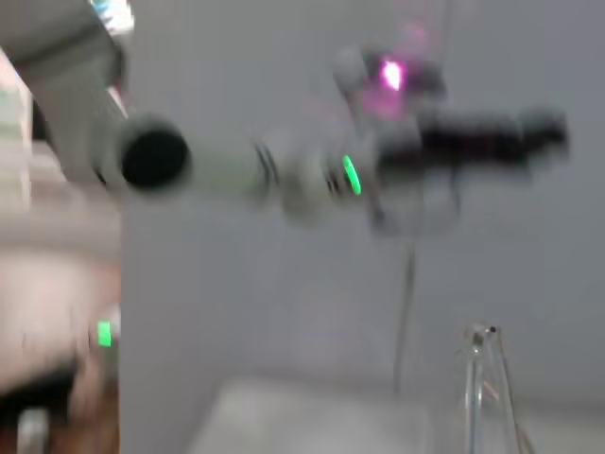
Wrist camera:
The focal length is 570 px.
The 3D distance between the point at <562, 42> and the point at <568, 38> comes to 0.007 metres.
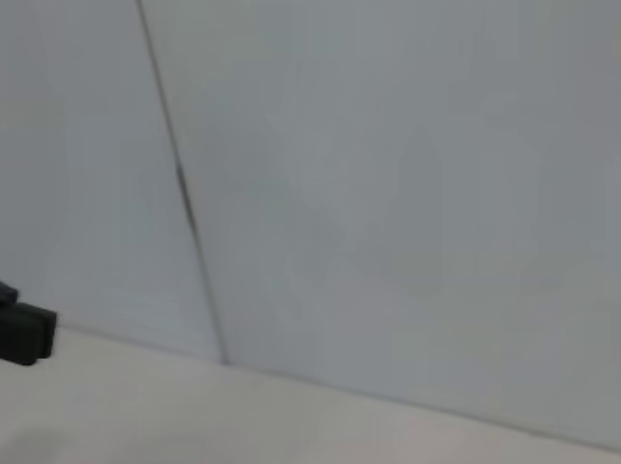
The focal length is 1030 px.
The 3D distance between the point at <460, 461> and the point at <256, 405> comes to 0.167 metres.
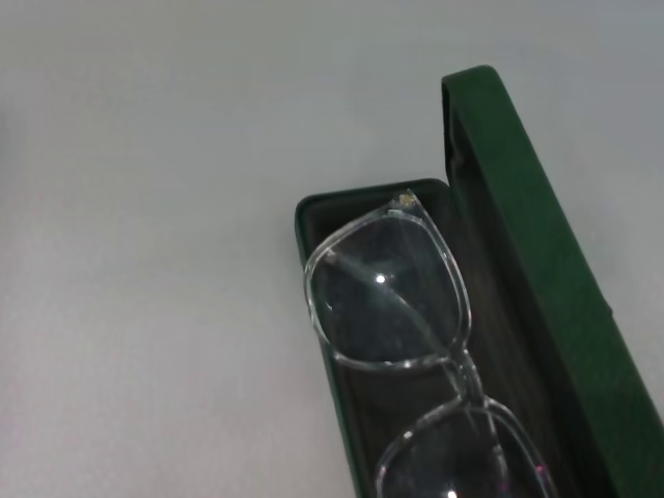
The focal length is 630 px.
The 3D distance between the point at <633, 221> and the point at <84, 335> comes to 0.235 metres.
